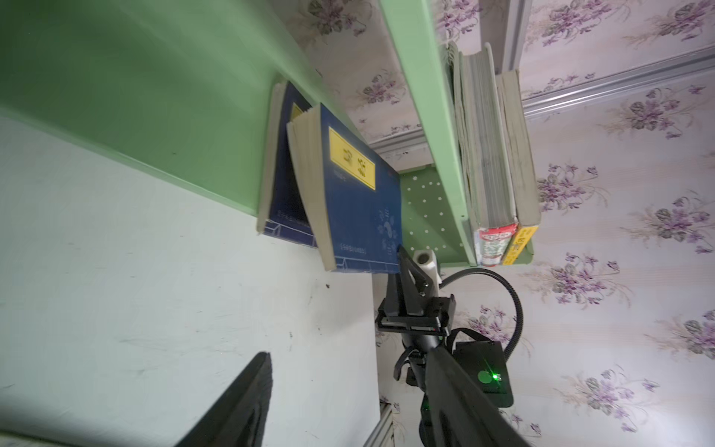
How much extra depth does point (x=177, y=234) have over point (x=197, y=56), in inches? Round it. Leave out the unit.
4
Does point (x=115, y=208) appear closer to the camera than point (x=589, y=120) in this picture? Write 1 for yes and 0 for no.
1
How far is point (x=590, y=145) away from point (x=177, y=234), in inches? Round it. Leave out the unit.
34
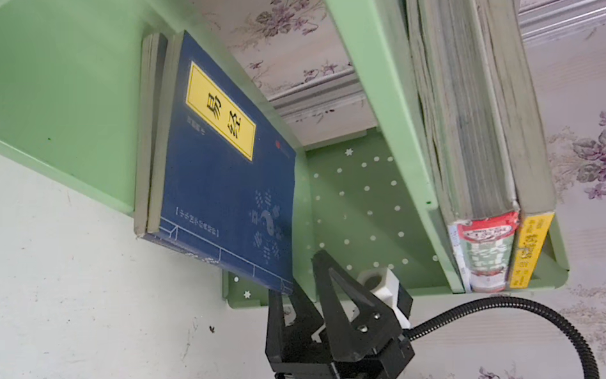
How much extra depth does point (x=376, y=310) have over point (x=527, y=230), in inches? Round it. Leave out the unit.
4
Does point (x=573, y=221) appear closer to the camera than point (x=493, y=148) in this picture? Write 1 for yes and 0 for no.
0
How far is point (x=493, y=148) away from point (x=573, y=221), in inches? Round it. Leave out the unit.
22
